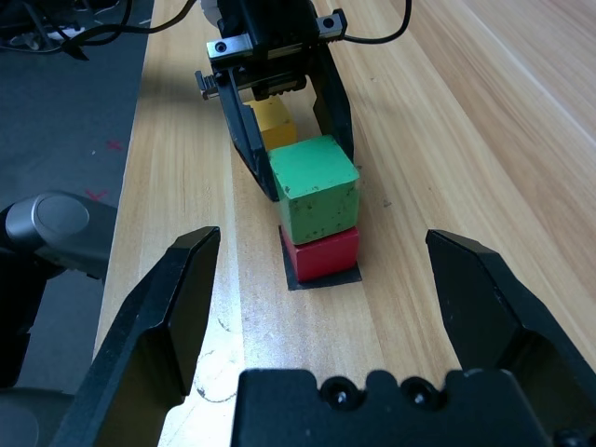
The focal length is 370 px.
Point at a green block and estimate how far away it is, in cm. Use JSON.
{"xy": [313, 186], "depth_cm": 18.8}
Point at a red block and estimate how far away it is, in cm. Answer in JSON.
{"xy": [320, 253], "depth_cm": 22.2}
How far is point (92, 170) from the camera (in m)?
1.403
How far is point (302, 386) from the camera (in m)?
0.060
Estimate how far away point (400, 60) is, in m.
0.400
